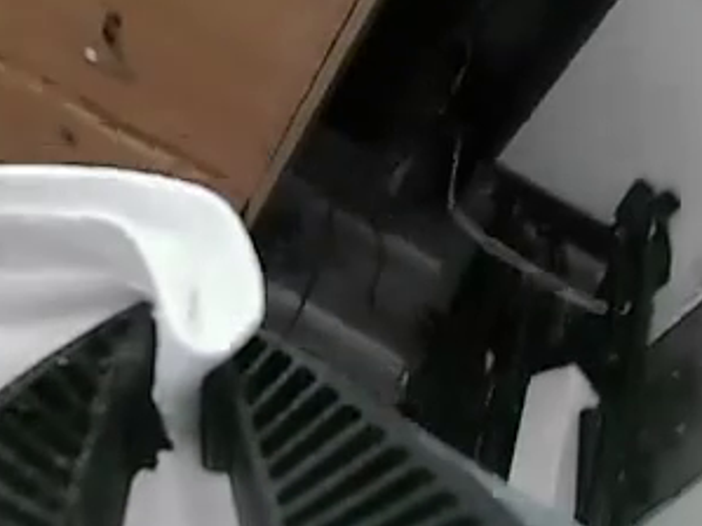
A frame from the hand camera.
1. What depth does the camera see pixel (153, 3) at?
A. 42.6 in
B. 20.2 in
A.
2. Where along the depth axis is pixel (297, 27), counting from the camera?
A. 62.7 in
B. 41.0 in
B.
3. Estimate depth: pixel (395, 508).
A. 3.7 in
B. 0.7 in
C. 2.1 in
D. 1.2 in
A.
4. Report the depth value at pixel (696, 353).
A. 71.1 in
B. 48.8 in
B.
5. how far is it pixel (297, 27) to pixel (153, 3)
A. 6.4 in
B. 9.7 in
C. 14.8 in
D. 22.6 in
A.
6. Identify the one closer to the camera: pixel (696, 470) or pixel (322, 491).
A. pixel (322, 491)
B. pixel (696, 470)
A.
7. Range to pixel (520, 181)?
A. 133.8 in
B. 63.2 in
B.
